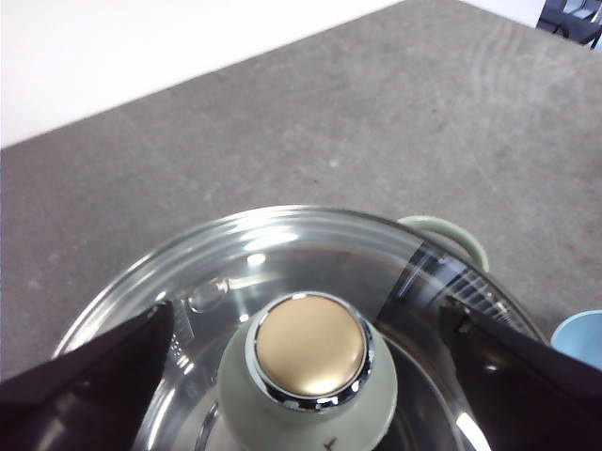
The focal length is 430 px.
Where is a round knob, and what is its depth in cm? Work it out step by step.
Location: (308, 350)
Edges: (268, 313), (353, 380)
Size in the image = √((353 − 268)² + (380 − 313)²) = 108 px
Actual size ≈ 4.0 cm
Depth = focal length × actual size / size in the image = 430 × 4.0 / 108 = 15.9 cm
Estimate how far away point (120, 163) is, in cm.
51.0
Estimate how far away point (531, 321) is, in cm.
21.9
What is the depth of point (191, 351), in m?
0.246
